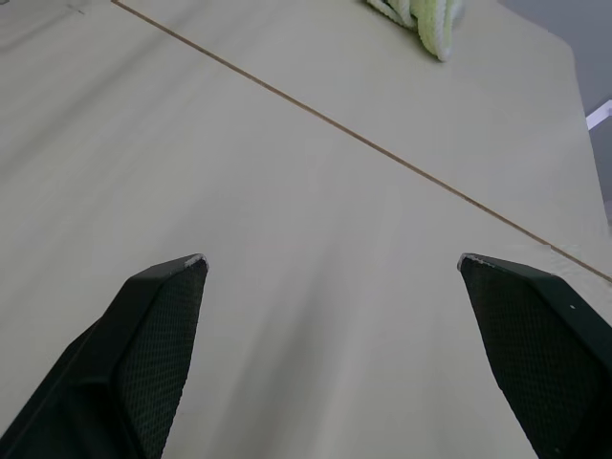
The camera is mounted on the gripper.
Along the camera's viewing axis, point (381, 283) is 0.199 m out.
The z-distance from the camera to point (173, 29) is 0.257 m.
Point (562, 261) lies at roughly 0.263 m from the camera.
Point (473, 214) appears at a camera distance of 0.261 m.
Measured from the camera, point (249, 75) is 0.260 m away.
